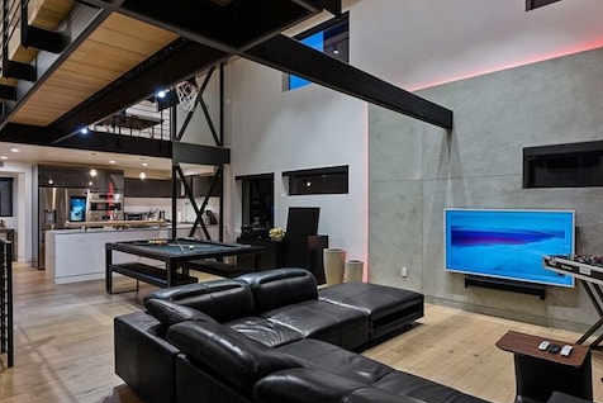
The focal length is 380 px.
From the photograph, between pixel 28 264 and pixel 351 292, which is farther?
pixel 28 264

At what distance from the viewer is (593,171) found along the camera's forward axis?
158 inches

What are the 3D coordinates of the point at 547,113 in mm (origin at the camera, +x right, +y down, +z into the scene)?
(2882, -1025, 4252)

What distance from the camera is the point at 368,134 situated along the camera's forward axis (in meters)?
6.23

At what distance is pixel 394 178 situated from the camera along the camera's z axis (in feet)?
18.7

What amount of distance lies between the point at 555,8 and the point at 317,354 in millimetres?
4799

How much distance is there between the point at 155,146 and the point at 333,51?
163 inches

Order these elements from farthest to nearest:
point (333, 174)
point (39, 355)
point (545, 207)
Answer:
point (333, 174) > point (545, 207) > point (39, 355)

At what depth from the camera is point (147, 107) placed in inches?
390

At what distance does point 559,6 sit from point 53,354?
6564mm

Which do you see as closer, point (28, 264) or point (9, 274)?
point (9, 274)

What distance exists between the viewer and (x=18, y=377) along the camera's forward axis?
3141mm

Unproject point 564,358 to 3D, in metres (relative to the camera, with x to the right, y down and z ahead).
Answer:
(1.38, 0.82, 1.88)

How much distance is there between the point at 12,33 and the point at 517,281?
5.84 meters

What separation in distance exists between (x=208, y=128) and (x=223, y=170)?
1167mm

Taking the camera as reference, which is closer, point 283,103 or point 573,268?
point 573,268

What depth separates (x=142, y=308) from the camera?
5155 mm

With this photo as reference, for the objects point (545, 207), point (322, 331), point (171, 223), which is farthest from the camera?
point (171, 223)

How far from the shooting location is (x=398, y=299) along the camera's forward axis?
3848mm

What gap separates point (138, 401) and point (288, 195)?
557 cm

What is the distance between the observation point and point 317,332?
2.99 meters

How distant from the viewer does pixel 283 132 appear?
26.3ft

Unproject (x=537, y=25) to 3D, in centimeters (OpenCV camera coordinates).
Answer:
(290, -214, 449)
